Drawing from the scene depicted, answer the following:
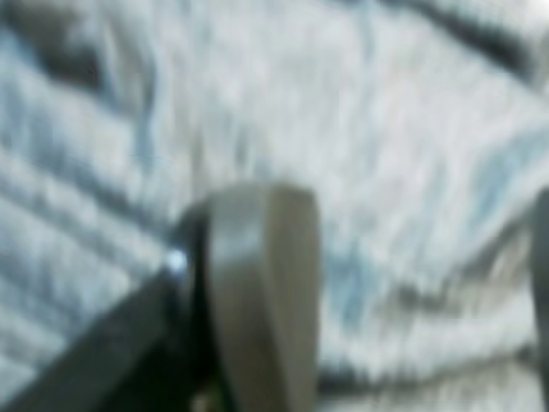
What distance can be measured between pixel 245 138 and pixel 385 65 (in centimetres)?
4.8

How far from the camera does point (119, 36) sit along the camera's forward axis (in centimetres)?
21.2

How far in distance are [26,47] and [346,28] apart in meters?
0.087

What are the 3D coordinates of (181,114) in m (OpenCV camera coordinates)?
(-0.024, -0.024, 0.206)

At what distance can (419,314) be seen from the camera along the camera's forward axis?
186 millimetres

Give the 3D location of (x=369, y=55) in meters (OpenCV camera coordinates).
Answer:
(0.029, -0.044, 0.214)

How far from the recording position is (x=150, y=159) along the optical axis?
201mm

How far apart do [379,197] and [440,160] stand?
2.2 centimetres

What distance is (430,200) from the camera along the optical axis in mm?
197

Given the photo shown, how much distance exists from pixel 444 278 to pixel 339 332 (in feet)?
0.106

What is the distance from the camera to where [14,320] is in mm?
187

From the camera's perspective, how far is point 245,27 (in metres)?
0.217

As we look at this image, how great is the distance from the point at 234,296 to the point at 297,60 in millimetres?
138

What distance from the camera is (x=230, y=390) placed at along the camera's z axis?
0.292 feet

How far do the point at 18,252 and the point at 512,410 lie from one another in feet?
0.438

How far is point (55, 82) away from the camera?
0.684 feet

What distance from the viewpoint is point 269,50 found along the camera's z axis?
0.214m

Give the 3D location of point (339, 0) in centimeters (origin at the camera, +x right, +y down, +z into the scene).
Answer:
(2.1, -6.1, 22.0)
